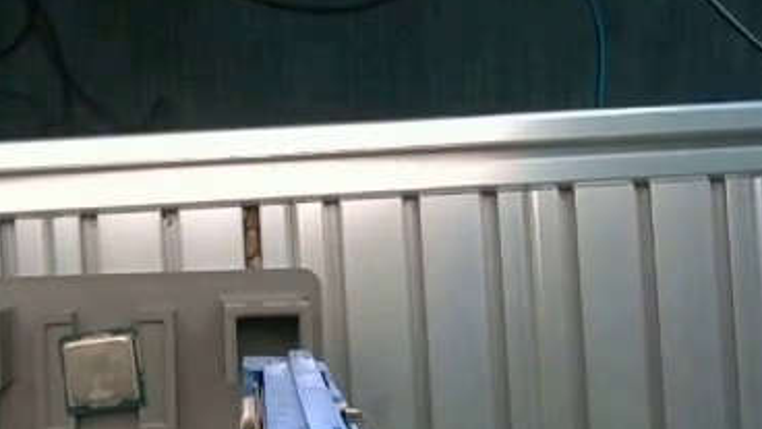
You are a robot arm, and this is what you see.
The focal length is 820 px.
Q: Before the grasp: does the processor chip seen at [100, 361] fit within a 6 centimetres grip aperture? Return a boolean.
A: True
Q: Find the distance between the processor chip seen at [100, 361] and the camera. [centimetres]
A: 38.0
